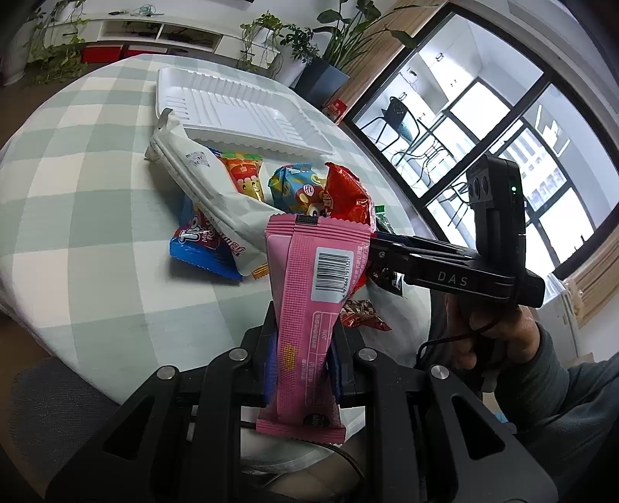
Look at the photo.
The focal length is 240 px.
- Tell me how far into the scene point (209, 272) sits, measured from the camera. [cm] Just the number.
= 16.9
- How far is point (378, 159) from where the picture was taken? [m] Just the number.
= 2.364
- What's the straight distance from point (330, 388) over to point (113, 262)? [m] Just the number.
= 0.154
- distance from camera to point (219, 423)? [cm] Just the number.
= 4.5
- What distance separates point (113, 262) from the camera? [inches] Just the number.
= 5.0
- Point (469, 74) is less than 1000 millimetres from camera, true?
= no
